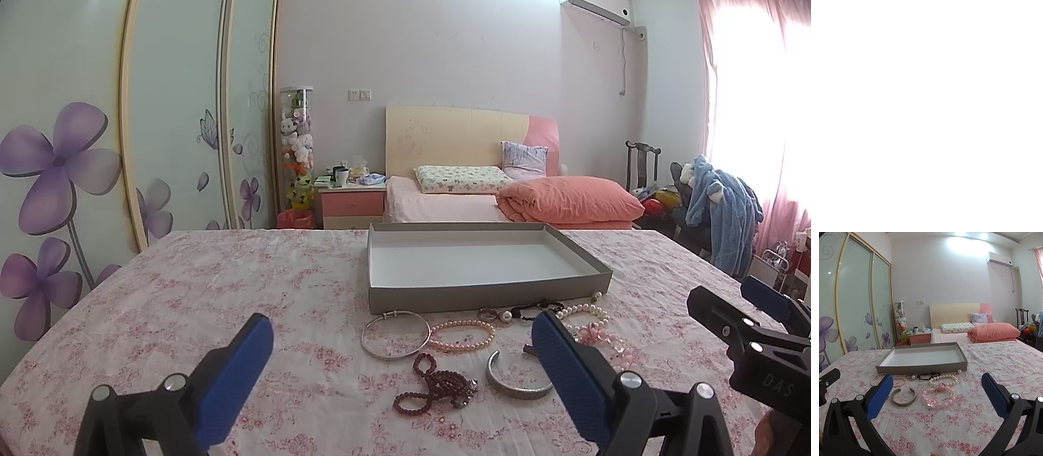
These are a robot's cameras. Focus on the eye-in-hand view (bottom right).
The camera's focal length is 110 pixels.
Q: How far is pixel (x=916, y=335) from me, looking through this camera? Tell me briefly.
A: Pixel (x=916, y=335) appears at a camera distance of 85.5 inches.
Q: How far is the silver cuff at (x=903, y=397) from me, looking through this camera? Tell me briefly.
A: The silver cuff at (x=903, y=397) appears at a camera distance of 9.8 inches.
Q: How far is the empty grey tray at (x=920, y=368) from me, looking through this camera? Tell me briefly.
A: The empty grey tray at (x=920, y=368) appears at a camera distance of 13.2 inches.
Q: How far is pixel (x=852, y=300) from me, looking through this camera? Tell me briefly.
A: Pixel (x=852, y=300) appears at a camera distance of 40.7 inches.
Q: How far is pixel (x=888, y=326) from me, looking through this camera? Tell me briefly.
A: Pixel (x=888, y=326) appears at a camera distance of 84.3 inches.
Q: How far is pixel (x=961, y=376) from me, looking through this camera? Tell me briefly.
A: Pixel (x=961, y=376) appears at a camera distance of 12.3 inches.
